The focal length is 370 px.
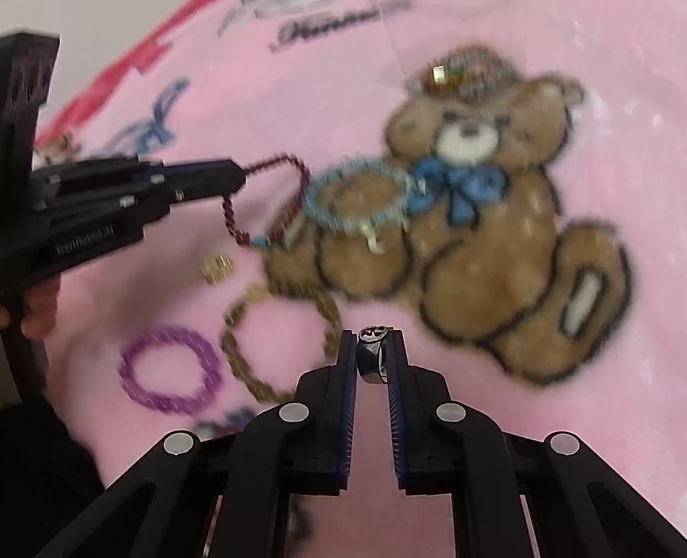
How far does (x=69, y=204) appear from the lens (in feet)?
0.409

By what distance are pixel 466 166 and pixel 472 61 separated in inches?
4.93

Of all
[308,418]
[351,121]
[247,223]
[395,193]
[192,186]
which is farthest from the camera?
[351,121]

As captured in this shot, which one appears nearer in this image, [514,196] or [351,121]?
[514,196]

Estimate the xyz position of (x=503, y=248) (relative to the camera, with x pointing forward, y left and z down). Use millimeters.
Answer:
(161, -74, -14)

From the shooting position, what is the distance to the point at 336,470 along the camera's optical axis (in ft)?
0.228

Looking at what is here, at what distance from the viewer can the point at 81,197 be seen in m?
0.132

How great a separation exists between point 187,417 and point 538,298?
0.178m

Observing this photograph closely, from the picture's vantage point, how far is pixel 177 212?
0.848ft

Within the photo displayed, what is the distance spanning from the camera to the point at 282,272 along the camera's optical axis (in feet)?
0.652

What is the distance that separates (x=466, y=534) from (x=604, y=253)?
14.3 centimetres

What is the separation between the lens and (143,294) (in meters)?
0.225

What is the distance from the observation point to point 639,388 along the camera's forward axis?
4.32 inches

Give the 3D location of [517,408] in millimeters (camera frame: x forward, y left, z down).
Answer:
(128, -67, 52)

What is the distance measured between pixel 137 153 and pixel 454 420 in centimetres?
37.4

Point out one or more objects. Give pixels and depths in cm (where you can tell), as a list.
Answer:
- olive bead bracelet (281, 347)
- purple bead bracelet (170, 368)
- silver ring (372, 356)
- light blue bead bracelet (359, 203)
- small gold charm (216, 268): 21.5 cm

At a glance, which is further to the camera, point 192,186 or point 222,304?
point 222,304

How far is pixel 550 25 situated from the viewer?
23.6 centimetres
